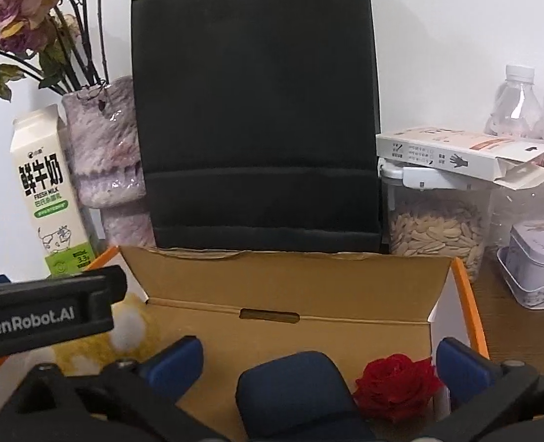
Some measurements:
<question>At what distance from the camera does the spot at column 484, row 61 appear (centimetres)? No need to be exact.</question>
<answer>34cm</answer>
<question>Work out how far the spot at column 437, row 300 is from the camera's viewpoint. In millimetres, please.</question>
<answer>283mm</answer>
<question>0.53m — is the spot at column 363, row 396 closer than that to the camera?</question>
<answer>yes</answer>
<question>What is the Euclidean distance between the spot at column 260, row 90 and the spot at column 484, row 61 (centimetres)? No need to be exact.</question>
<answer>25cm</answer>
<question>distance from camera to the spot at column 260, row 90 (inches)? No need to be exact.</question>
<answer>13in</answer>
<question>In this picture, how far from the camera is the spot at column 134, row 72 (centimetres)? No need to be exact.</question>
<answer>36cm</answer>
